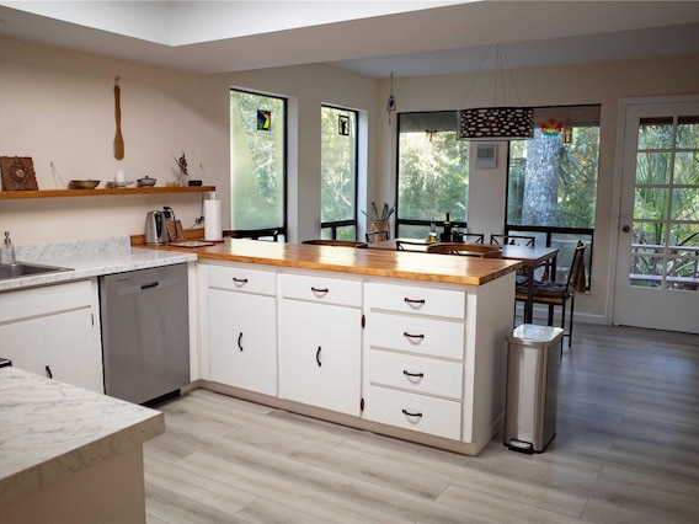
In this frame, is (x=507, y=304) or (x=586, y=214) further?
(x=586, y=214)

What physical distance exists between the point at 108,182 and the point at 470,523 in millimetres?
2900

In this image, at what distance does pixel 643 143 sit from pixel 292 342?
4.11 m

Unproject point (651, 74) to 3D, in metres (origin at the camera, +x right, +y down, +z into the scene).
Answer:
(2.74, -1.70, 5.73)

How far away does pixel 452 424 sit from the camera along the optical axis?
305cm

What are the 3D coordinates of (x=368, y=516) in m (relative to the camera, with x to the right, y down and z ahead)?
(0.08, 1.01, 2.51)

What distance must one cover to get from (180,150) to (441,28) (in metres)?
2.14

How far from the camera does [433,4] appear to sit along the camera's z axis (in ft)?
9.40

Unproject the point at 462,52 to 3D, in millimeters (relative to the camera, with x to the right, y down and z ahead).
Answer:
(970, -1807, 5443)

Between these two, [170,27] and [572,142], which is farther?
[572,142]

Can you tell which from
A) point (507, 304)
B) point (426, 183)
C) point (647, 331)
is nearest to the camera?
point (507, 304)

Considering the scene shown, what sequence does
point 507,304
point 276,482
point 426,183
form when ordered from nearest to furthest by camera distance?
point 276,482
point 507,304
point 426,183

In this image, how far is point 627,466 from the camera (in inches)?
117

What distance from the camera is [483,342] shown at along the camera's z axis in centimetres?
304

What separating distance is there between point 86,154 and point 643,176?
4.76m

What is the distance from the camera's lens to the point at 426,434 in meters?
3.16

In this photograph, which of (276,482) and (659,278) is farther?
(659,278)

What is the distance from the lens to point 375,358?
10.6 feet

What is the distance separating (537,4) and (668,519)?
2.22 meters

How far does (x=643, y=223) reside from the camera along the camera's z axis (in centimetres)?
589

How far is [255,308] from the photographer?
3628 millimetres

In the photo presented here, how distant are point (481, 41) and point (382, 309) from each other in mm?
1582

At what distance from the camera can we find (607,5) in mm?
2793
